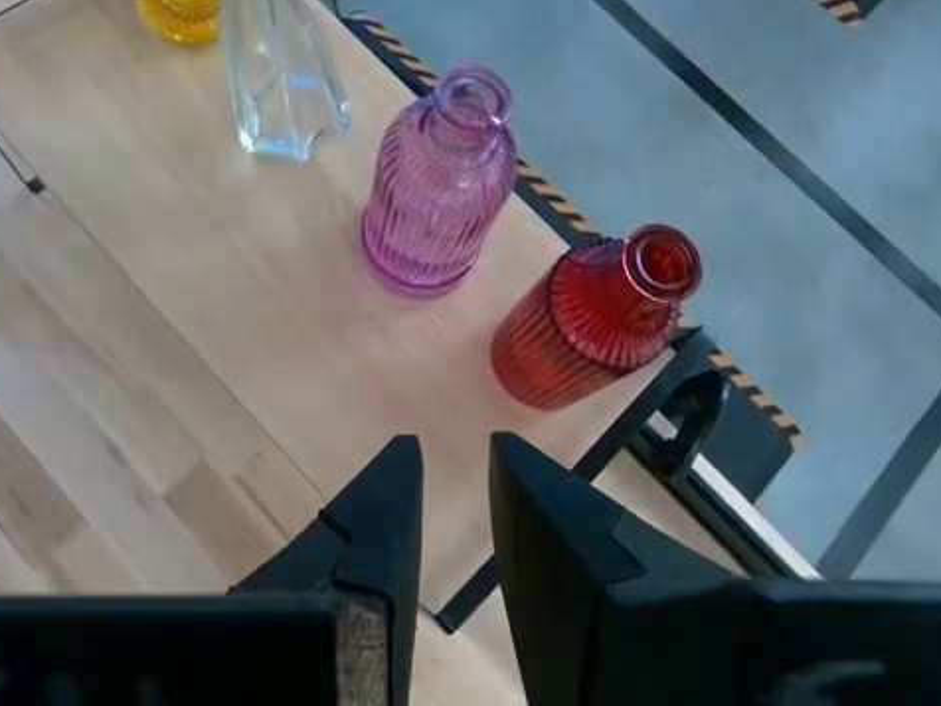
[request] In a horizontally flipped copy of this image, which side of the pink vase at 447,151 would the ribbed red vase at 592,321 be on, right or left?
[reply] left
[request] If this image were a map with north pointing down, which of the pink vase at 447,151 or the ribbed red vase at 592,321 would lie further north?
[reply] the ribbed red vase
[request] Suppose each object is pasted where the other one was. Is the ribbed red vase at 592,321 now to the right or left of the pink vase at 447,151?
[reply] left
[request] In top-left-origin pixel coordinates, would checking whether the y of the pink vase at 447,151 is below the y of the ribbed red vase at 592,321 numerically return true?
[reply] yes
